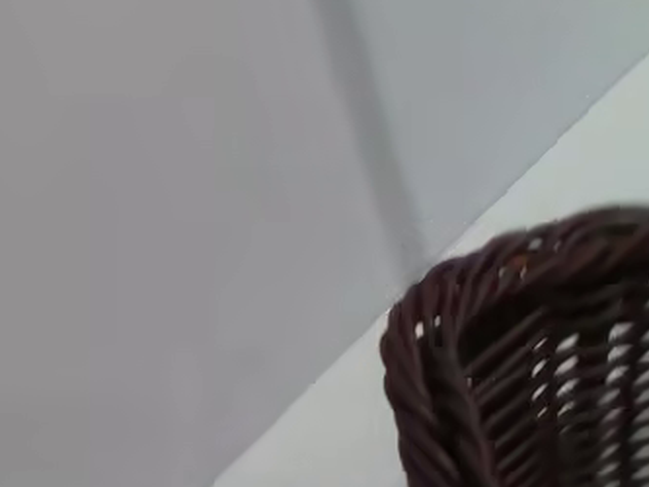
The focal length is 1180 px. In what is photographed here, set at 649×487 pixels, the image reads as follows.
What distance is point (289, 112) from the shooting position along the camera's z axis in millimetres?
392

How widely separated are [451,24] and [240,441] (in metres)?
0.170

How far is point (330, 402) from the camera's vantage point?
0.448 meters

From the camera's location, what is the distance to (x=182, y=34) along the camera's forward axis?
0.350m

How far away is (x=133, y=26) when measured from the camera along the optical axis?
13.28 inches

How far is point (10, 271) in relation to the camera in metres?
0.338

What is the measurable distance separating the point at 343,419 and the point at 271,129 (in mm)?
118

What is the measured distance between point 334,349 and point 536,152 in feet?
0.401

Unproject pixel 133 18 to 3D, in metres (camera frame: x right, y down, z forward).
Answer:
(-0.053, -0.062, 0.336)

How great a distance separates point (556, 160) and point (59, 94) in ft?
0.780

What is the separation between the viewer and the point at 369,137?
42.5 cm

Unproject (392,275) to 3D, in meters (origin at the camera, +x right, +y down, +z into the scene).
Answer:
(0.027, 0.013, 0.467)

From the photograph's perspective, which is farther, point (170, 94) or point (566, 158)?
point (566, 158)

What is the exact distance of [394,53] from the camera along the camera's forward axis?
416mm

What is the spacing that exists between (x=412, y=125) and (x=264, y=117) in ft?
0.241

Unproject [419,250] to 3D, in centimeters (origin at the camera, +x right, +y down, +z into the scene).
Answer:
(3.8, 0.3, 47.3)

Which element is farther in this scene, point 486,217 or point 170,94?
point 486,217

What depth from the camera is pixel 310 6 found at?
1.250 ft

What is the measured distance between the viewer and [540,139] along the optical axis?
1.627ft

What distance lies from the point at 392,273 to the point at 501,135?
7.1cm
